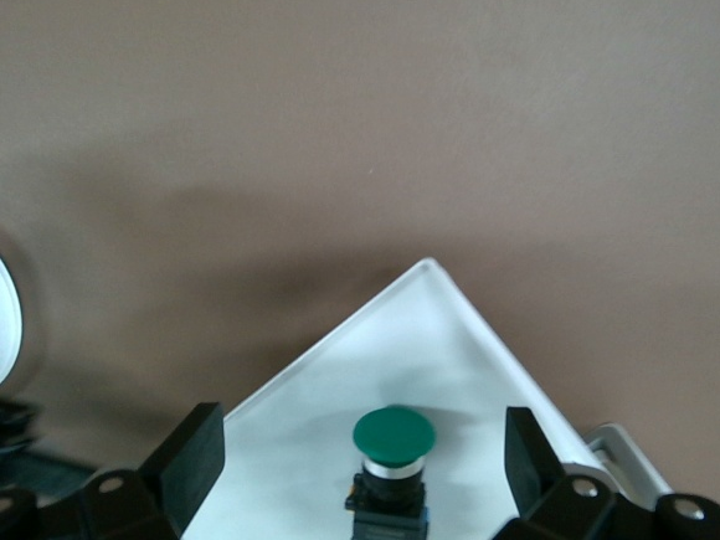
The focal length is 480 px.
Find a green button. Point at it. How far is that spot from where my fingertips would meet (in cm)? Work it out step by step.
Where the fingertips would meet: pixel (368, 418), depth ~ 16.4 cm
Green button: pixel (392, 435), depth ~ 22.4 cm
Ahead = object depth - fingertip depth = 22.4 - 16.4 = 6.0 cm
Right of the fingertips ~ 0.7 cm
Down from the fingertips ~ 3.0 cm
Straight-line distance = sqrt(ahead**2 + right**2 + down**2) = sqrt(6.0**2 + 0.7**2 + 3.0**2) = 6.7 cm
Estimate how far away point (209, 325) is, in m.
0.336
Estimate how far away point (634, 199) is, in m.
0.291
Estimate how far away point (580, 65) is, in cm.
28.3
